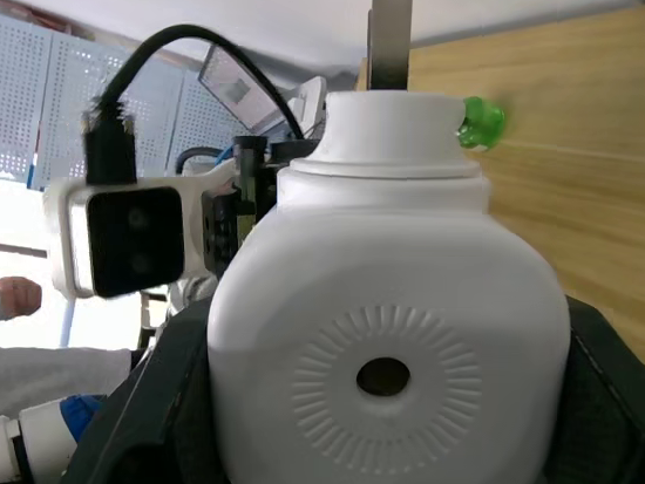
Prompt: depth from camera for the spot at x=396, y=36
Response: 0.078 m

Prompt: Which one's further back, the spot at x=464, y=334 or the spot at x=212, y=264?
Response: the spot at x=212, y=264

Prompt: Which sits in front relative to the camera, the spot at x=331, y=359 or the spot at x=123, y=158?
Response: the spot at x=331, y=359

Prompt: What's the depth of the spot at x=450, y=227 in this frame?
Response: 0.067 m

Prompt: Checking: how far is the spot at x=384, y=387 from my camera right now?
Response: 0.074 m

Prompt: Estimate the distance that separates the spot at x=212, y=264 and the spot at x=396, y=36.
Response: 0.146 m

